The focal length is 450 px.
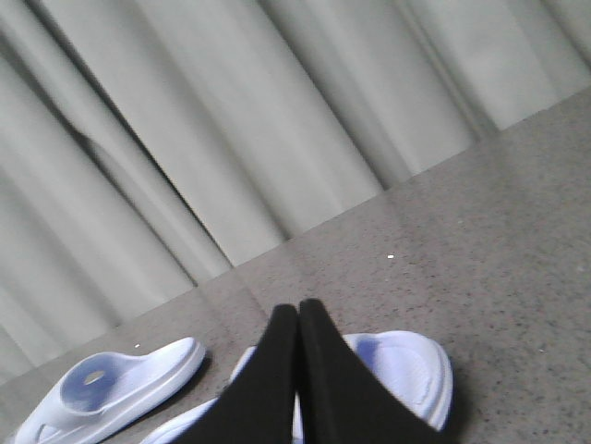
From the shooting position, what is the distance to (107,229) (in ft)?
2.361

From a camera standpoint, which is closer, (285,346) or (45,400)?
(285,346)

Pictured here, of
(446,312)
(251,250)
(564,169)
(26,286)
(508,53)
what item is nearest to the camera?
(446,312)

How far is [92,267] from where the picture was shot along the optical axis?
76.7cm

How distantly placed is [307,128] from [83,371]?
0.392 m

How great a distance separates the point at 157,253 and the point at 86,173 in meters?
0.163

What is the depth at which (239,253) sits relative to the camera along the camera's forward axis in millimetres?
702

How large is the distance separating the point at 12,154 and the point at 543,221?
73.5cm

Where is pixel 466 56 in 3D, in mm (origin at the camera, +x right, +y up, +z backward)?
(214, 198, -581)

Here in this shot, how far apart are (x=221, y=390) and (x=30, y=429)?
183mm

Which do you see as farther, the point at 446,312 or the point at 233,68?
the point at 233,68

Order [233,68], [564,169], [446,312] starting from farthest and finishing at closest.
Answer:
1. [233,68]
2. [564,169]
3. [446,312]

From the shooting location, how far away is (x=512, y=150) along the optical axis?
20.54 inches

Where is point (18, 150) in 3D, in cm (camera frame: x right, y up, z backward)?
(-42.8, 9.5, -69.7)

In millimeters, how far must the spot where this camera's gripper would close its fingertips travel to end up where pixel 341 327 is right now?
275

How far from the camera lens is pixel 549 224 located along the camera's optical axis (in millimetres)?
350

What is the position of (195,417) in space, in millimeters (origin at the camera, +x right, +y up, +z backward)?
(-76, -149, -332)

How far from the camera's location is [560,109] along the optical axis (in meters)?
0.552

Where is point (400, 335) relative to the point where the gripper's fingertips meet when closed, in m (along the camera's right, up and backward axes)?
(0.063, -0.045, -0.166)

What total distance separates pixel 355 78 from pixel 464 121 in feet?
0.525

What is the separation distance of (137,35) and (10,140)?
265mm

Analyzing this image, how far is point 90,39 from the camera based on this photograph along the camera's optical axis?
618 mm

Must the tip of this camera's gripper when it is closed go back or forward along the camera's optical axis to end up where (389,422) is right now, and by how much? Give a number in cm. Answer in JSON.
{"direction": "back", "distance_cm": 5.2}

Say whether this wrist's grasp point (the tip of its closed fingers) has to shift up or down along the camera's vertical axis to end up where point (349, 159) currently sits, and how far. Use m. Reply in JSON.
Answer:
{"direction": "up", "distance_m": 0.105}

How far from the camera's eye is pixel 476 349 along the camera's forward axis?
0.277 m

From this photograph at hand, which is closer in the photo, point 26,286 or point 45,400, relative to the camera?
point 45,400

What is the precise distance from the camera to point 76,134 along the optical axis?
699 mm
